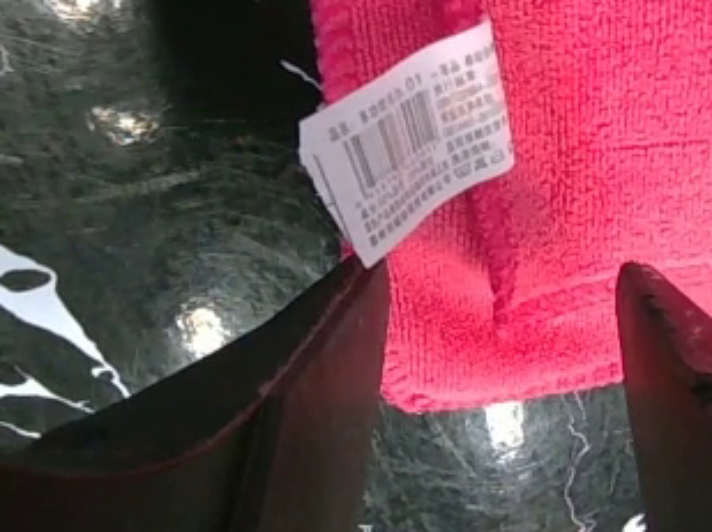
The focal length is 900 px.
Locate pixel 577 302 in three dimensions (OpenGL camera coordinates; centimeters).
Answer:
(4.0, -0.7, -16.2)

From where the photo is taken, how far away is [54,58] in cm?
13.0

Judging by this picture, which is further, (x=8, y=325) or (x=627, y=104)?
(x=8, y=325)

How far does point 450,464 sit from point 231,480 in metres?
0.133

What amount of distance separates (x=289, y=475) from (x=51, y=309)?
80 millimetres

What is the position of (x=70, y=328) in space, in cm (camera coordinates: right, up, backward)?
(-4.7, -1.0, -16.2)

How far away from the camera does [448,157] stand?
0.423ft

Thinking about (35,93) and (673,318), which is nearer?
(673,318)

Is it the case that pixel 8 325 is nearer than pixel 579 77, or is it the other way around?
pixel 579 77

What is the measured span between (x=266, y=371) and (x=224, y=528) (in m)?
0.026

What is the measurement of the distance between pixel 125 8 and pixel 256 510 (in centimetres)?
7.5

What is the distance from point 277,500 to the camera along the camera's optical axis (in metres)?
0.088

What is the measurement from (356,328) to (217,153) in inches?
1.51

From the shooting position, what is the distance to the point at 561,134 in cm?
14.0

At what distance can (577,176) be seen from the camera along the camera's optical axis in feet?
0.476

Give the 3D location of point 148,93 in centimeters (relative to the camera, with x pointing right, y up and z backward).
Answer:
(-2.9, 2.5, -13.5)

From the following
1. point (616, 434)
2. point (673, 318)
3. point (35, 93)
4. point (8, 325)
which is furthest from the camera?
point (616, 434)

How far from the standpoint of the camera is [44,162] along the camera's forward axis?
140 mm

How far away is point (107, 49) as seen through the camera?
0.130 m

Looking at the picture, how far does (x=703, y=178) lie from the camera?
5.97 inches

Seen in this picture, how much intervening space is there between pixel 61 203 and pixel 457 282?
0.064m

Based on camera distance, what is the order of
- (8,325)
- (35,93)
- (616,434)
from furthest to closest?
(616,434)
(8,325)
(35,93)

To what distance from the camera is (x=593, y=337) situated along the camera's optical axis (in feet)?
0.554
